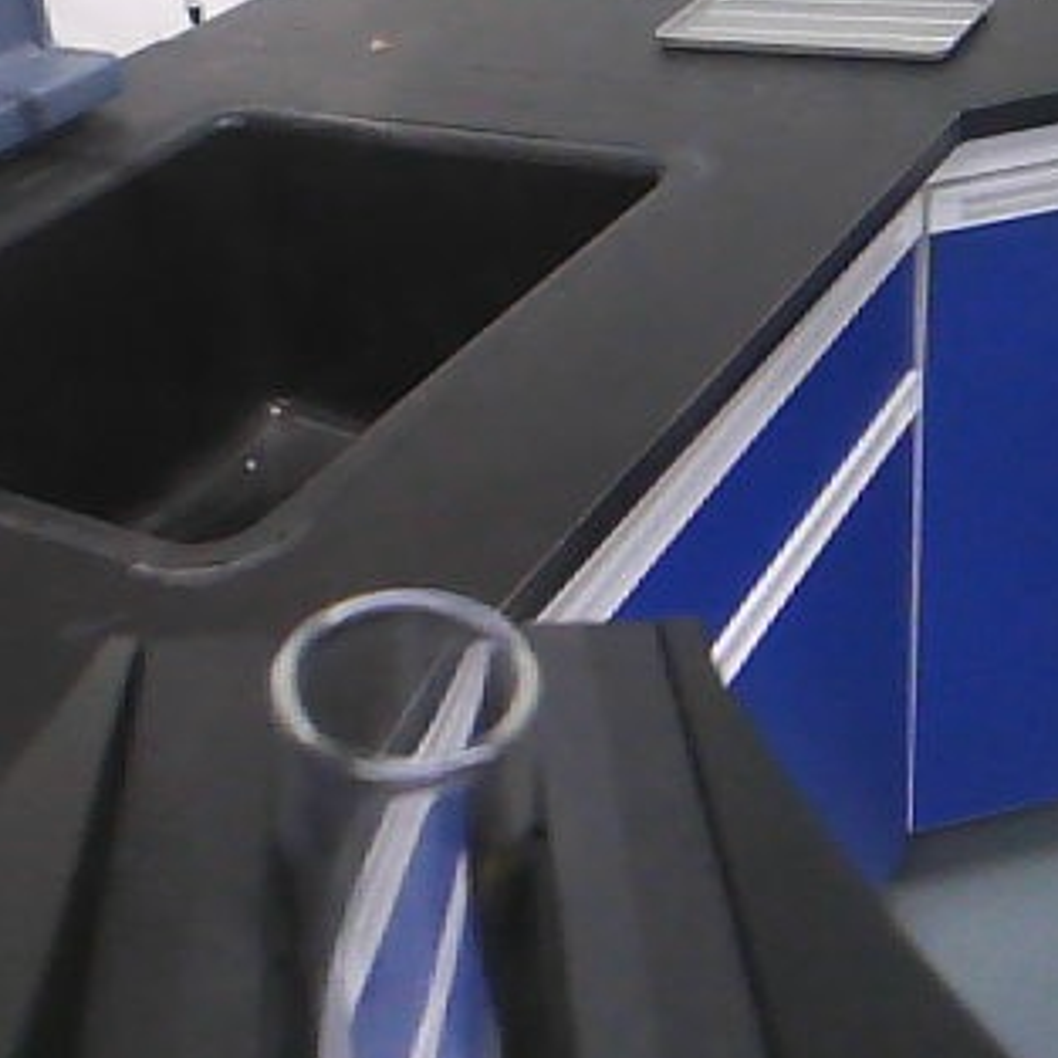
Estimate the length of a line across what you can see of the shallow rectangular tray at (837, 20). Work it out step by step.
Actual size ≈ 23.6 cm
Endpoints: (675, 14), (972, 25)
Apparent size = √((972 - 675)² + (25 - 14)²) = 297 px
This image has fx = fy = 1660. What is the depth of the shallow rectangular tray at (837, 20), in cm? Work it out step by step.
Distance = focal length · actual size / apparent size = 1660 · 23.6 / 297 = 131.9 cm
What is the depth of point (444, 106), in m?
1.277
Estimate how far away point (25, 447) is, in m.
1.185
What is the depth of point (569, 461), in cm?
80.7
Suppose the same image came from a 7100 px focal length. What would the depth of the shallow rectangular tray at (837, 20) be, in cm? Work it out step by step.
Distance = focal length · actual size / apparent size = 7100 · 23.6 / 297 = 564.2 cm
